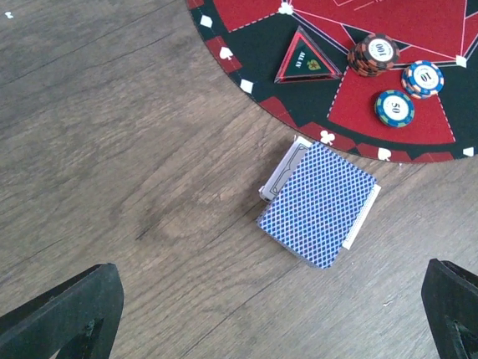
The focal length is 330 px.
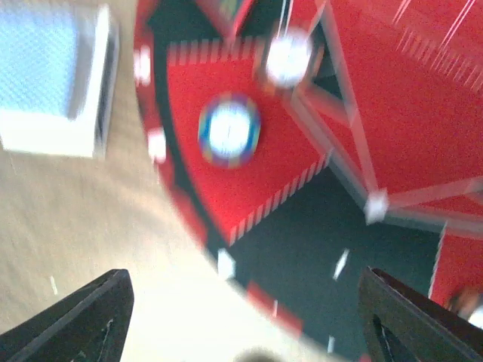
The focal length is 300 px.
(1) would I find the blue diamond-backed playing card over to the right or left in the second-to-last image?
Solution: Right.
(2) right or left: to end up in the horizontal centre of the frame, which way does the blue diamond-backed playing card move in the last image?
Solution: Right.
